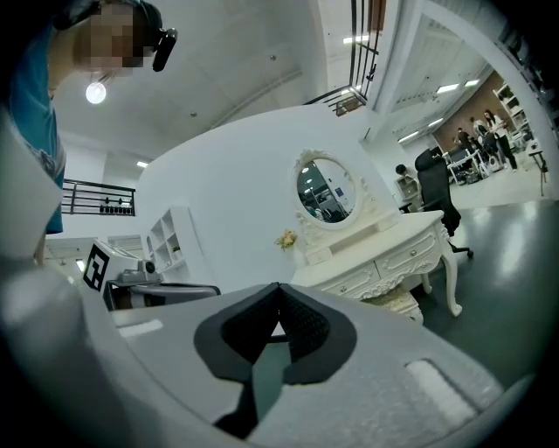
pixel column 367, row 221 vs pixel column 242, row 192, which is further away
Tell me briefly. Pixel column 242, row 192, by depth.
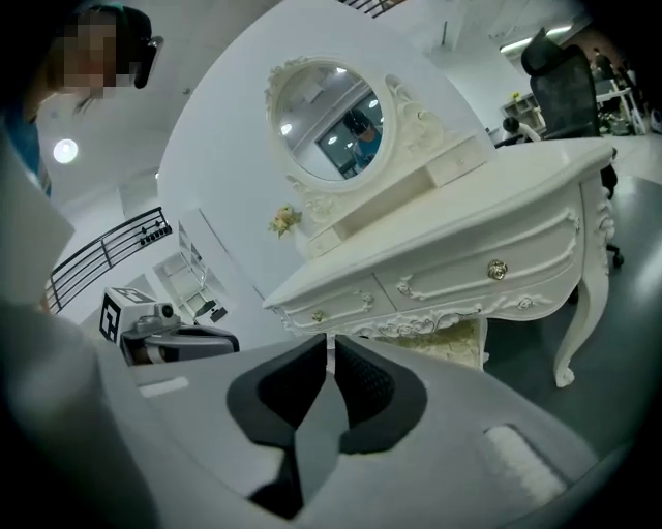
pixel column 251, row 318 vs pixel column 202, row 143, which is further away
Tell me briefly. Pixel column 251, row 318, by depth.
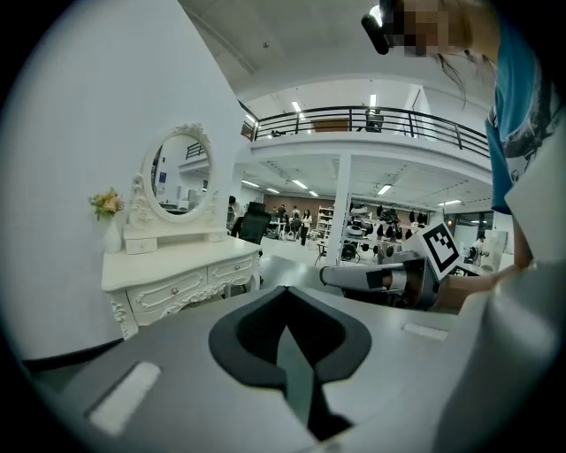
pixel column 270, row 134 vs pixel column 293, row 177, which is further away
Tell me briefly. Pixel column 293, row 177, by depth.
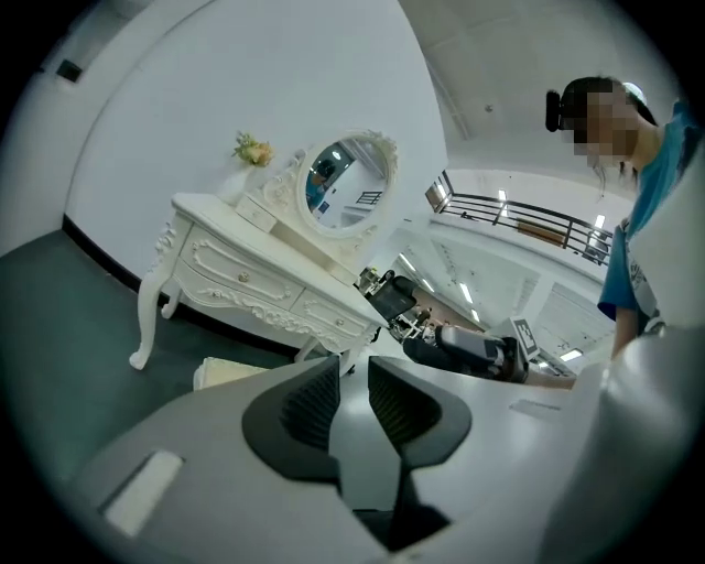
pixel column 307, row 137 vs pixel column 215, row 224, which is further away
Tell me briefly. Pixel column 307, row 137, by depth.
